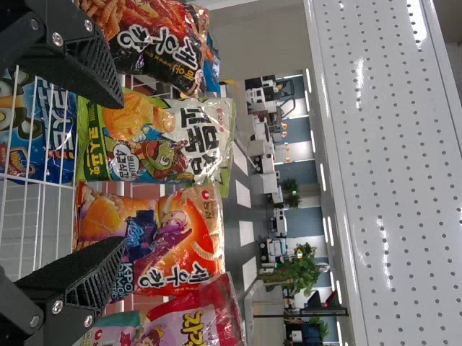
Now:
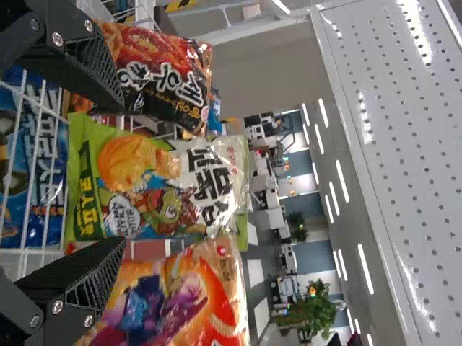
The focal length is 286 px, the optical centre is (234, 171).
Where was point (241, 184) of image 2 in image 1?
[226, 141]
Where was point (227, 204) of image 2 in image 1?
[212, 157]
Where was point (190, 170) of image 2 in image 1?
[183, 126]
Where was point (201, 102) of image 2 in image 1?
[195, 66]
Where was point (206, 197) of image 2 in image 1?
[195, 150]
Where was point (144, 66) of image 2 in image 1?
[145, 30]
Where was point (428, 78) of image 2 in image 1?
[397, 57]
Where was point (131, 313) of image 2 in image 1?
[130, 236]
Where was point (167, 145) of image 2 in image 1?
[164, 103]
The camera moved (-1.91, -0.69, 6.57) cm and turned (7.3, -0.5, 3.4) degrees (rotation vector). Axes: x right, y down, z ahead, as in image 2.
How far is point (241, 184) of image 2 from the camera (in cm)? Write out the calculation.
In image 1: (226, 141)
Lens distortion: small
With the camera's turn undone = (226, 141) rotated by (-7.3, 0.5, -3.4) degrees = (228, 178)
Parallax in x = 228 - 241 = -13 px
Pixels from centre = 228 - 234 = -6 px
Depth = (focal length * move right - pixels from centre * move ahead) / parallax = (286 * (-1.91) - (-6) * 6.57) / (-13) = (-546.26 - (-39.42)) / (-13) = -506.84 / (-13) = 39.0 cm
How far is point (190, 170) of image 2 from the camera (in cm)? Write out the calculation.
In image 1: (183, 126)
Lens distortion: small
With the camera's turn undone = (183, 126) rotated by (-7.3, 0.5, -3.4) degrees = (185, 166)
Parallax in x = 185 - 190 = -5 px, too small to triangulate
Depth by eye ~ 36.5 cm
